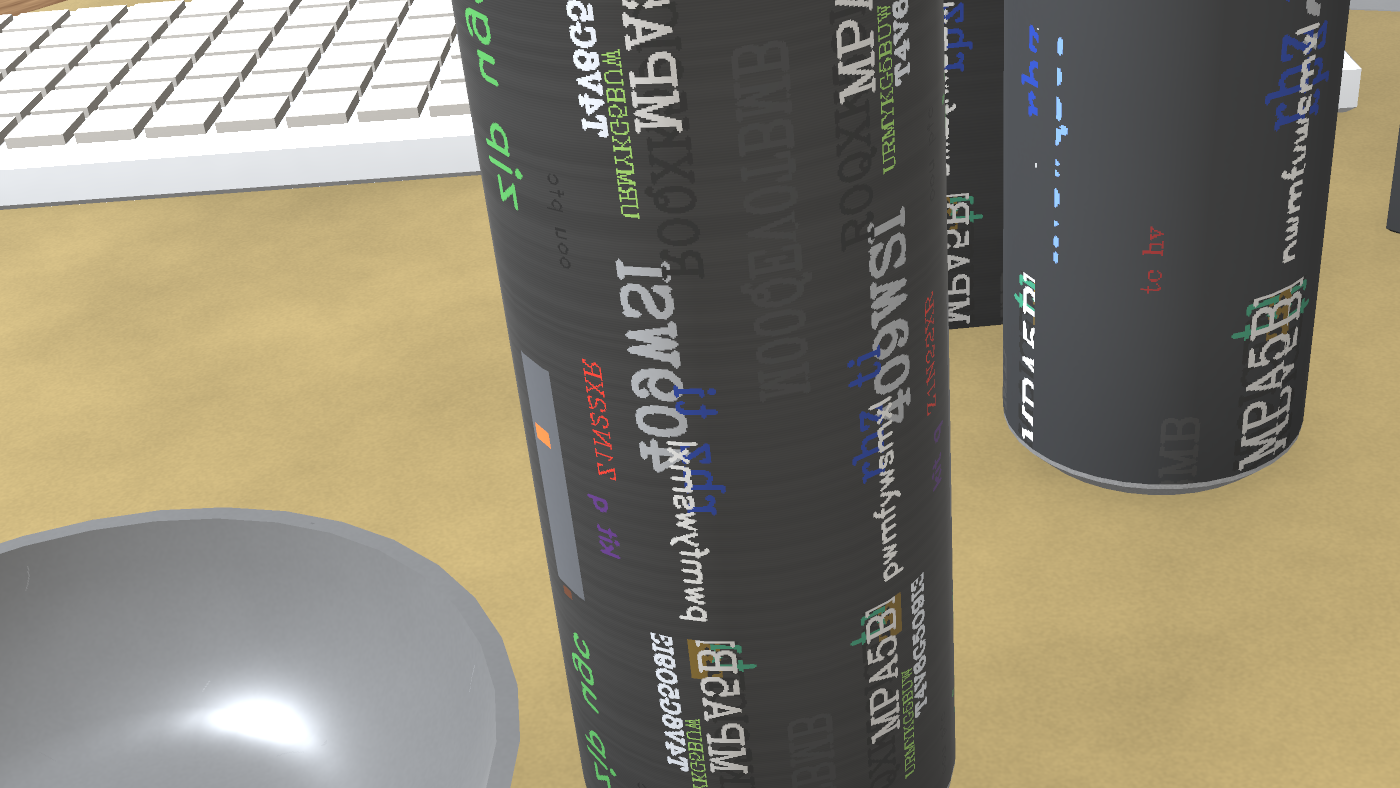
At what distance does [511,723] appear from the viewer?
0.214m

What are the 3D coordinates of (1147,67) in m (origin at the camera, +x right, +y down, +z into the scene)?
(0.066, -0.048, 0.249)

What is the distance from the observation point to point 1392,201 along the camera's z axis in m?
0.363

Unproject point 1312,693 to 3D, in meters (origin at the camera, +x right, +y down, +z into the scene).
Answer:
(0.090, 0.044, 0.247)

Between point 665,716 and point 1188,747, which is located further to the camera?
point 1188,747

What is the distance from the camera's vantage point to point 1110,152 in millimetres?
259

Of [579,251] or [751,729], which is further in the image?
[751,729]

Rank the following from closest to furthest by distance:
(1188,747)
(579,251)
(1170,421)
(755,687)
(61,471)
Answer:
(579,251) < (755,687) < (1188,747) < (1170,421) < (61,471)

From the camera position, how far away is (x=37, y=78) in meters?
0.485

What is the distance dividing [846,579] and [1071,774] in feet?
0.207

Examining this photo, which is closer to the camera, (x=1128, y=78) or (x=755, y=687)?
(x=755, y=687)

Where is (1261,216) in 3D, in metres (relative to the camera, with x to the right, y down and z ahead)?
(0.087, -0.028, 0.262)

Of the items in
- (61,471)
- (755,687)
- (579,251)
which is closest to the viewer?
(579,251)

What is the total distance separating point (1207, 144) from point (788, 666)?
0.362 ft

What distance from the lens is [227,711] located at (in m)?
0.254

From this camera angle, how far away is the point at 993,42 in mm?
316

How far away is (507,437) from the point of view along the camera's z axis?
32.8 cm

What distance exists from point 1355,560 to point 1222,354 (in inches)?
1.55

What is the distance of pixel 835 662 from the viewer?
201 millimetres

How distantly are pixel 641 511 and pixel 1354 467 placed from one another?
15.9 cm

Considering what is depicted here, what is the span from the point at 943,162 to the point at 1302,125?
0.319 ft

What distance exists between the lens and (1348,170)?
396mm

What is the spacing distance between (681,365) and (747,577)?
0.094 feet
